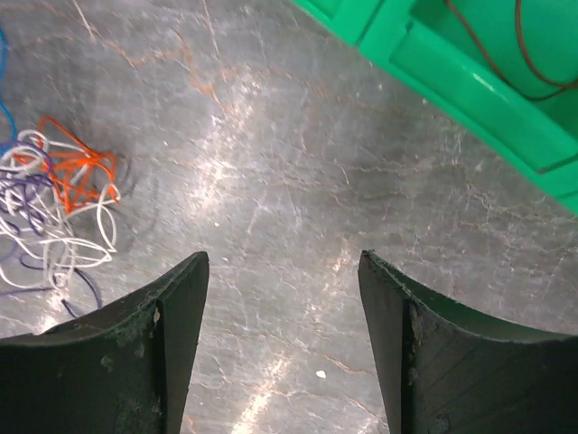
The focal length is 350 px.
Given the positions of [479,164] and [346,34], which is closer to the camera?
[346,34]

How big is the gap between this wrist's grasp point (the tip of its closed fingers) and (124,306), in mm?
71

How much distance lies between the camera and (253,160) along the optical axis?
0.224m

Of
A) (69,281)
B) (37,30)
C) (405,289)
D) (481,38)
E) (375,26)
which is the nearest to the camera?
(405,289)

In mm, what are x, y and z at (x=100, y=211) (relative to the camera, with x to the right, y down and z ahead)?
(-137, -5, 257)

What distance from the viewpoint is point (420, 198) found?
0.696ft

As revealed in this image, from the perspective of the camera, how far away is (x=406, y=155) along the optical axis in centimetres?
20.6

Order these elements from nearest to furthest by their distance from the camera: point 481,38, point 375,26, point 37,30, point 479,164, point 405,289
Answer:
point 405,289
point 375,26
point 481,38
point 479,164
point 37,30

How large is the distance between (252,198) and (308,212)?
3.8cm

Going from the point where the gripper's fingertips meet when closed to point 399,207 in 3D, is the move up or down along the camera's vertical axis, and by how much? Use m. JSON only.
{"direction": "up", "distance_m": 0.024}

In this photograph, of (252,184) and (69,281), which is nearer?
(252,184)

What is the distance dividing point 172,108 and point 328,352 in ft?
0.655

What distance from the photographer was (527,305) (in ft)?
0.720

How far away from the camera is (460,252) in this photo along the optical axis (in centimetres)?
21.7

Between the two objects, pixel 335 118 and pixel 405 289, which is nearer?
pixel 405 289

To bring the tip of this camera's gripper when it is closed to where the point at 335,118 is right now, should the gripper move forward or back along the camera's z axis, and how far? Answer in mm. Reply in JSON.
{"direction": "forward", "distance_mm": 58}

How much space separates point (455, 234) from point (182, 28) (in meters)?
0.206

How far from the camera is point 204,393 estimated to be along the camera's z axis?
0.958 feet

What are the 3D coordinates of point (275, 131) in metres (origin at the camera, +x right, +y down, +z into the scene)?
(-0.008, -0.053, 0.216)

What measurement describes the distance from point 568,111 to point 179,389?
218mm

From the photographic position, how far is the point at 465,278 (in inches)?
8.73

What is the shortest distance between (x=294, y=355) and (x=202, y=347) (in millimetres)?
74

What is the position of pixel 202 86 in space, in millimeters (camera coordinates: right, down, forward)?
(-52, -81, 216)

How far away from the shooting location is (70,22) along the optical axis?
0.219 meters

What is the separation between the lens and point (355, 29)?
0.519 ft

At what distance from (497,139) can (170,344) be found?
163mm

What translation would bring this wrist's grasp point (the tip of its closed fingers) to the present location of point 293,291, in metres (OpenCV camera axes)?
(0.006, 0.033, 0.098)
